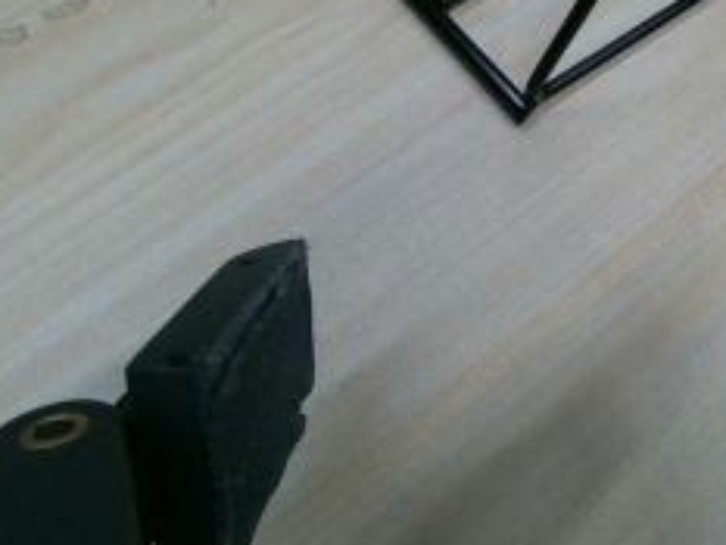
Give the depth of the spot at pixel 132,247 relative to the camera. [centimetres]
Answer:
Around 13.9 cm.
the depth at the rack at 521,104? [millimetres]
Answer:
It's 142 mm away.
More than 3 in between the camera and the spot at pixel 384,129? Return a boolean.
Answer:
True
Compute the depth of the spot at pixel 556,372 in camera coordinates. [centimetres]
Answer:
Its depth is about 12.4 cm.
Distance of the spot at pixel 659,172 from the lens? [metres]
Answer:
About 0.137 m.
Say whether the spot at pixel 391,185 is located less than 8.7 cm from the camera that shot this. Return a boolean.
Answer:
False
